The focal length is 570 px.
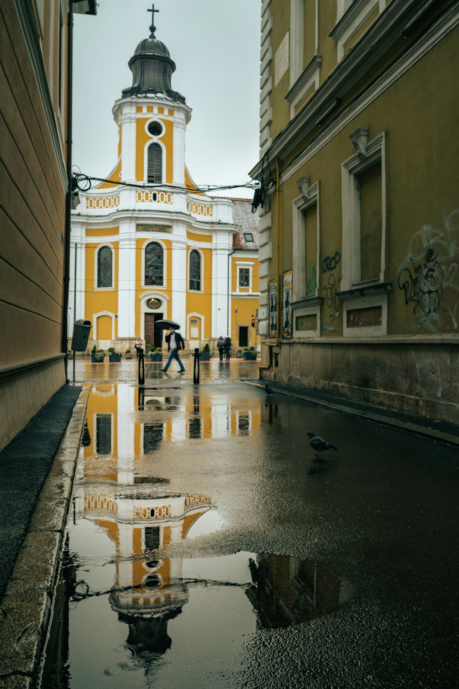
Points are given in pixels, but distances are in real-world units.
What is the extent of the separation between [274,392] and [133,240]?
32.8 metres

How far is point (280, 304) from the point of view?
1554cm

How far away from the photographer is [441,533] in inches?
141

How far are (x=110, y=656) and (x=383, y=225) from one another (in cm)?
869

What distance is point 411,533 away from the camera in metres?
3.58

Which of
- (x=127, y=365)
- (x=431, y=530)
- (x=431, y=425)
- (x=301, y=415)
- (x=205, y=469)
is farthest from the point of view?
(x=127, y=365)

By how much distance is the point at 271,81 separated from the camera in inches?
655

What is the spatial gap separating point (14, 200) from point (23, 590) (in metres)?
4.80

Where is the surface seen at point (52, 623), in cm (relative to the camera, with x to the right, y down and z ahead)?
(-75, 118, 244)

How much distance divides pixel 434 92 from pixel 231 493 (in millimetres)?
6669

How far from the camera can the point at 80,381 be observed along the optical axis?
17453 millimetres

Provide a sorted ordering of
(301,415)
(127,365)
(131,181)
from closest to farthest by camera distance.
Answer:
1. (301,415)
2. (127,365)
3. (131,181)

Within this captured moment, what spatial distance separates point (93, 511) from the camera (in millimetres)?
4070

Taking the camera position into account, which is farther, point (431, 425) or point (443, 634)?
point (431, 425)

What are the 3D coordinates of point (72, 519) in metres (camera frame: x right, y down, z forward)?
(-1.06, 1.18, 3.89)

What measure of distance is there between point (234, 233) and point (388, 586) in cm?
4765

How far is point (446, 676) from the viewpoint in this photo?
6.70 ft

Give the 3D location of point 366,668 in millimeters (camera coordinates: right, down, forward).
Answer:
(501, 1185, 2107)

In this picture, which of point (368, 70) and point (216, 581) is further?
point (368, 70)

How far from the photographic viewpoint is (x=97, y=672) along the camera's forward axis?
82.0 inches

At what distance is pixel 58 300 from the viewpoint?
13.6 meters

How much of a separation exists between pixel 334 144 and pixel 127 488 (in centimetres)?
948
